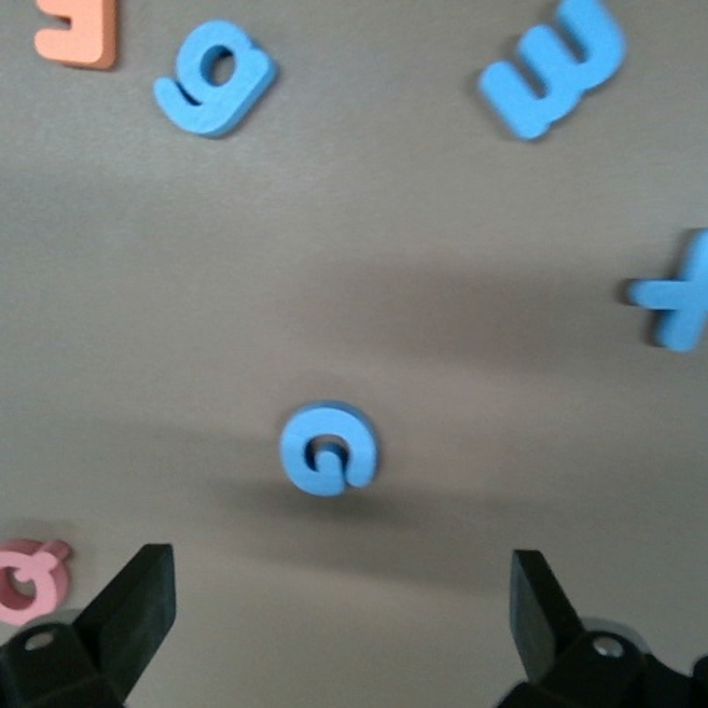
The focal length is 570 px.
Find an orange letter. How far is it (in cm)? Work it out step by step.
Pixel: (84, 44)
Edge pixels: (37, 34), (115, 34)
Size in the image = 115 - 37 = 78 px
Actual size ~ 2.2 cm
Distance = focal length * actual size / size in the image = 570 * 2.2 / 78 = 16.1 cm
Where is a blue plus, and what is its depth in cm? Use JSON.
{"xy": [701, 294], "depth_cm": 17.1}
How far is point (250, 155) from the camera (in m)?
0.177
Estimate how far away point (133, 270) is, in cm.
18.8
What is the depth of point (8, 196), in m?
0.185
